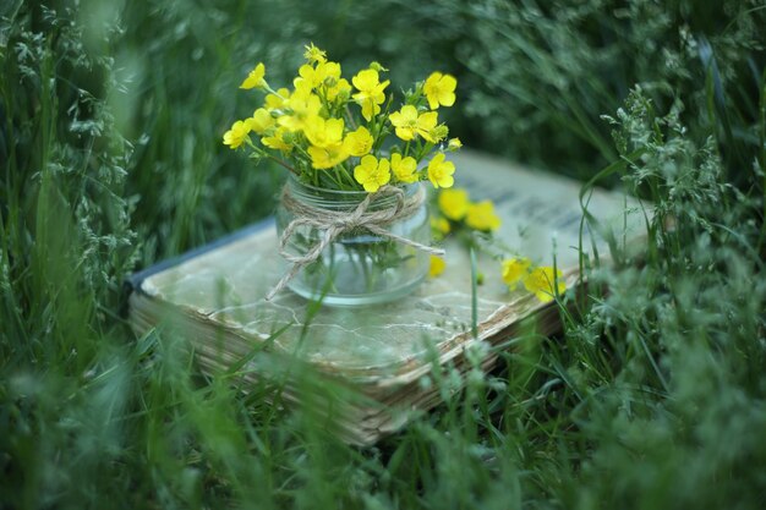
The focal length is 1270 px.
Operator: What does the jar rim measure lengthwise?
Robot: Somewhere around 0.061 m.
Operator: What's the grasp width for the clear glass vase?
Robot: Somewhere near 0.080 m.
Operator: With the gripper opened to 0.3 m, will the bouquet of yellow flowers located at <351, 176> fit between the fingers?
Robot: Yes.
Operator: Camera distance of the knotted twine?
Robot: Its depth is about 0.630 m.
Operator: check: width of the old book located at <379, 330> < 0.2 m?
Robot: Yes.
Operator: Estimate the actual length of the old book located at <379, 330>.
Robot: Probably 0.266 m.
